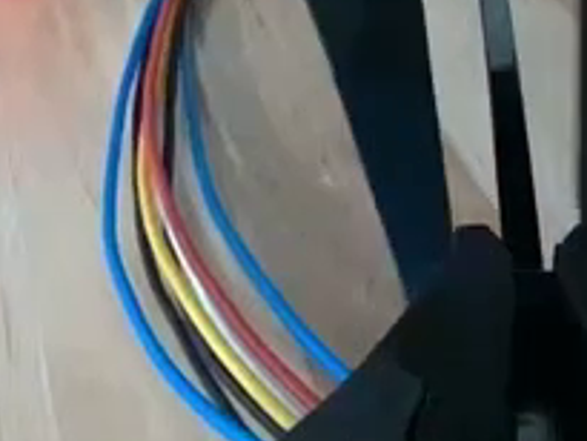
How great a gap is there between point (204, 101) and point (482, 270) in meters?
0.13

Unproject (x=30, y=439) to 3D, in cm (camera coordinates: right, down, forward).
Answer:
(-4.5, 3.8, 17.8)

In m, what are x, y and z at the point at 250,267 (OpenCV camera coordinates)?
(-0.007, 0.008, 0.181)

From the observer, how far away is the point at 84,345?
186 millimetres

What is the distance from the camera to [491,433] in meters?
0.06

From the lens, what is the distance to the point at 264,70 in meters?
0.21

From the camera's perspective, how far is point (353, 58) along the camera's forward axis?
0.10 meters

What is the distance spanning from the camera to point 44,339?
0.19 metres

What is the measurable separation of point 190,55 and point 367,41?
0.13 metres

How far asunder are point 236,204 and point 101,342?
0.04 metres

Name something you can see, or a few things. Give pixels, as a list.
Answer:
- thin black zip tie (493,7)

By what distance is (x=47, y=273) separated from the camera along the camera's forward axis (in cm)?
20.0

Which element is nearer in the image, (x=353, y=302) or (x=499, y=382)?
(x=499, y=382)

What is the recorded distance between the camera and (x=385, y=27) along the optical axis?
0.10 meters

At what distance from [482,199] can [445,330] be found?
99 millimetres

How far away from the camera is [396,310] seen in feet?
0.55
